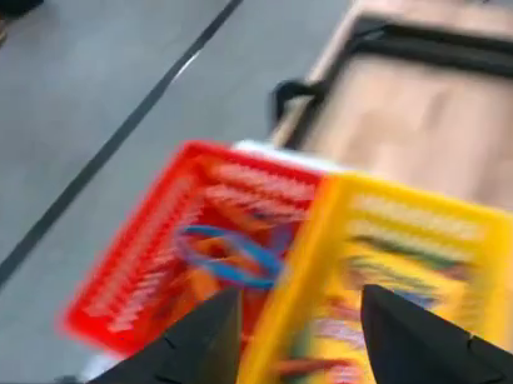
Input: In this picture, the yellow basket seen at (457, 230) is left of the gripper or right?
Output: For the yellow basket seen at (457, 230), it's right.
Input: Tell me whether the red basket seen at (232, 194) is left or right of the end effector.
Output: Left, I think.
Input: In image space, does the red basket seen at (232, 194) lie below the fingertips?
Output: No.
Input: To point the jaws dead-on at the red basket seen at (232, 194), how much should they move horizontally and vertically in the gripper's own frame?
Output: The gripper should go 37 millimeters left and 23 millimeters down.
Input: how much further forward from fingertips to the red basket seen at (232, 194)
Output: 195 millimeters along the approach axis.
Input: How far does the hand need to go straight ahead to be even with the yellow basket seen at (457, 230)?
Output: Around 134 millimeters to go.
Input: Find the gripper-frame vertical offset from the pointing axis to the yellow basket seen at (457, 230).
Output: Shift 29 millimeters down.
